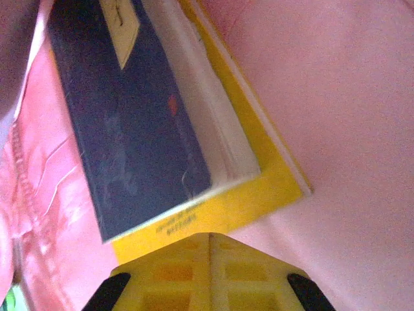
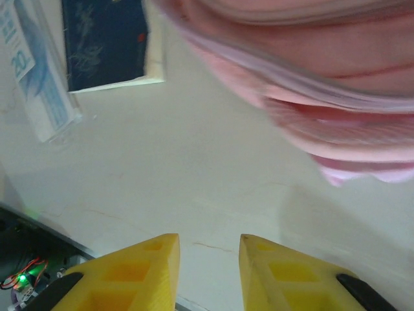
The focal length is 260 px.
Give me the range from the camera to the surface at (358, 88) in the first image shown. 9.9 centimetres
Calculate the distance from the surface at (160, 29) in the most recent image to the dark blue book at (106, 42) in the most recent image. 5.9 centimetres
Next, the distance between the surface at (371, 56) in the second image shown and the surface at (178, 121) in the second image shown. 15.9 centimetres
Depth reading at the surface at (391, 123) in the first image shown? 9.3 centimetres
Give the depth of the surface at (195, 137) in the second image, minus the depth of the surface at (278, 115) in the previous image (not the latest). 11.6 centimetres
